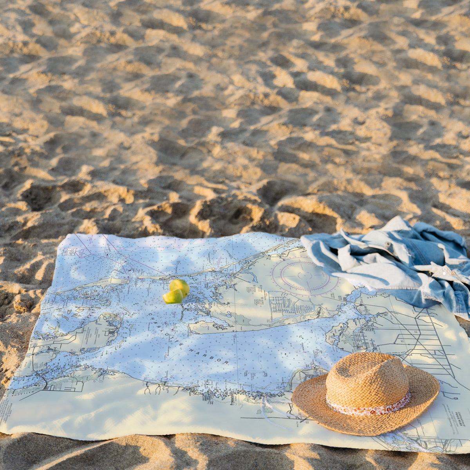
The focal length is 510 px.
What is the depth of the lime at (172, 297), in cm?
222.1
